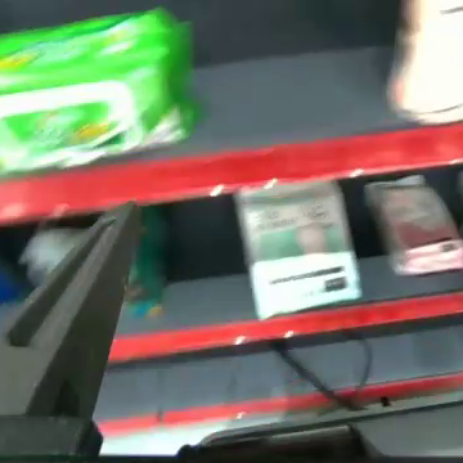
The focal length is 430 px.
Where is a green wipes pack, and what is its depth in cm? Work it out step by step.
Pixel: (57, 97)
Opposite edges: (30, 32), (50, 166)
Apparent span = √((50 - 30)² + (166 - 32)²) = 135 px
Actual span ≈ 10.8 cm
Distance from the camera = focal length · actual span / apparent span = 430 · 10.8 / 135 = 34.4 cm
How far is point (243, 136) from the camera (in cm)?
40.5
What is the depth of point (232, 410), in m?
1.007
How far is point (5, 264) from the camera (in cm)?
69.4
